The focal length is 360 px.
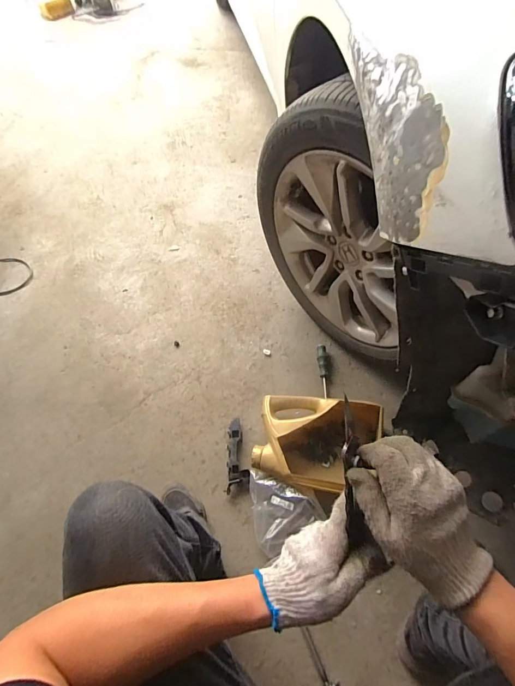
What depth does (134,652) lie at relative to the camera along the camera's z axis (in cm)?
31.4

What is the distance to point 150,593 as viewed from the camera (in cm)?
34.4

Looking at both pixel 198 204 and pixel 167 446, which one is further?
pixel 198 204

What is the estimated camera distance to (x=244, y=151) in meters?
1.59

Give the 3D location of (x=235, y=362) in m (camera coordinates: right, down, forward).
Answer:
(-0.063, 0.056, 1.042)

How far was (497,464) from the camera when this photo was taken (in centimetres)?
67.8

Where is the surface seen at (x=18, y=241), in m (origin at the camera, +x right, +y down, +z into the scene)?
(-0.923, -0.394, 1.382)

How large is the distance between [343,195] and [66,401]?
905 millimetres

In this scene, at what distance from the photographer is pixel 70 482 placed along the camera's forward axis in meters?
0.90

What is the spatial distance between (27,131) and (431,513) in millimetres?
2383

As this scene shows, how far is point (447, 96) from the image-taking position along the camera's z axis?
1.133 feet

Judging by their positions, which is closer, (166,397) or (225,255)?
(166,397)

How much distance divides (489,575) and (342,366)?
2.342 ft

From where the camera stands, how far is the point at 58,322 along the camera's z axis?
1.15 metres

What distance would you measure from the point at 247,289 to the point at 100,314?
48.9 cm

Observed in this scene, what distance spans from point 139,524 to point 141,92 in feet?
7.62

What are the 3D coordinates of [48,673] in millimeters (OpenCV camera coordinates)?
(-167, 265, 286)

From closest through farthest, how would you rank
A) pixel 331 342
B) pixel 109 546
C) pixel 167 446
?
1. pixel 109 546
2. pixel 167 446
3. pixel 331 342

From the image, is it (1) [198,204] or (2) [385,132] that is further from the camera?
(1) [198,204]

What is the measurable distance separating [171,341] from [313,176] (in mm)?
623

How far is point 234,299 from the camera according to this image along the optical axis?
1.17 m

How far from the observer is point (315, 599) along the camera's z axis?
33.6 centimetres

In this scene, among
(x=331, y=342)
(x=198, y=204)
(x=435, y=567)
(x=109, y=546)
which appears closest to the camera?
(x=435, y=567)
